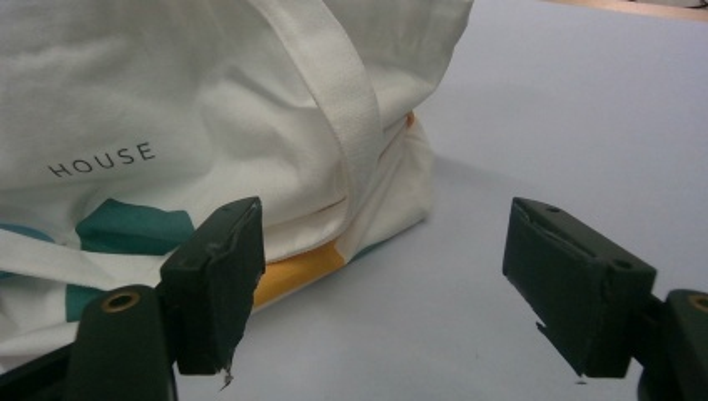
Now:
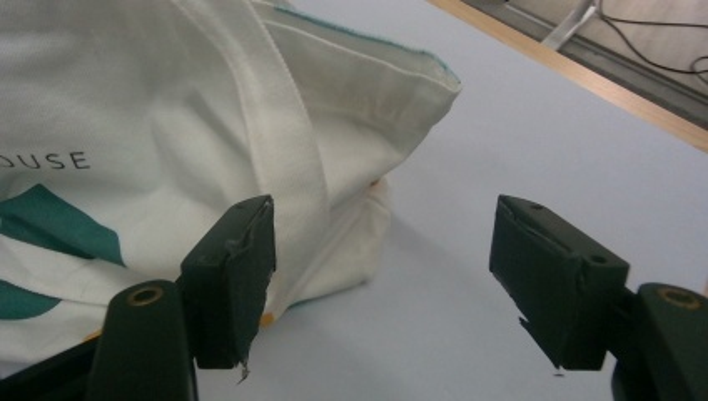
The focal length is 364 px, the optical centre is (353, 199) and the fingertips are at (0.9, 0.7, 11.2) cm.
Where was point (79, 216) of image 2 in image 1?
[148, 210]
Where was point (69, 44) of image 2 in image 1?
[124, 44]
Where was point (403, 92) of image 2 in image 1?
[420, 16]
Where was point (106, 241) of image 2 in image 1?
[177, 220]
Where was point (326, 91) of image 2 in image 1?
[352, 33]
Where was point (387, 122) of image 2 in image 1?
[411, 53]
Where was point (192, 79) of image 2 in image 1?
[229, 58]
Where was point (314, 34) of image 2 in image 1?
out of view
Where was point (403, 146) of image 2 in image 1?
[431, 75]
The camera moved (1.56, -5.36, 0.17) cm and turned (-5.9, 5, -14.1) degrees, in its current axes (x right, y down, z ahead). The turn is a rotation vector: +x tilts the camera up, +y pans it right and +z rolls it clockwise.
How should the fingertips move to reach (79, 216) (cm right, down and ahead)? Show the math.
Match in image 1: (148, 210)
Lens distortion: small
With the camera's turn undone = (148, 210) rotated by (5.9, -5, 14.1) degrees = (110, 115)
Shift in y = 115 - 216 = -101 px
Pixels from centre = 115 - 199 = -84 px
Depth = (focal length · move down - pixels from centre · move ahead) / shift = (364 · (-5.36) - (-84) · 0.17) / (-101) = (-1951.04 - (-14.28)) / (-101) = -1936.76 / (-101) = 19.2 cm
Right of the camera = (x - centre x) · depth / focal length = (79 - 353) · 19.2 / 364 = -14.5 cm
Down from the camera = (y - centre y) · depth / focal length = (216 - 199) · 19.2 / 364 = 0.9 cm
Offset = (right, down, depth) - fingertips = (-14.5, 0.9, 19.2) - (0.9, 0.7, 11.2) = (-15.4, 0.2, 8.0) cm
Would the fingertips close on that exact spot? no
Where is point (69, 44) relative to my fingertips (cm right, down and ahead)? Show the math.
Match in image 1: (124, 44)
Lens distortion: small
With the camera's turn undone = (124, 44) rotated by (5.9, -5, 14.1) degrees = (117, -76)
Shift in y = -76 - 44 = -120 px
Pixels from centre = -76 - 199 = -275 px
Depth = (focal length · move down - pixels from centre · move ahead) / shift = (364 · (-5.36) - (-275) · 0.17) / (-120) = (-1951.04 - (-46.75)) / (-120) = -1904.29 / (-120) = 15.9 cm
Right of the camera ≈ -12.6 cm
Down from the camera ≈ -6.8 cm
Offset = (right, down, depth) - fingertips = (-12.6, -6.8, 15.9) - (0.9, 0.7, 11.2) = (-13.5, -7.5, 4.7) cm
Would the fingertips close on that exact spot? no
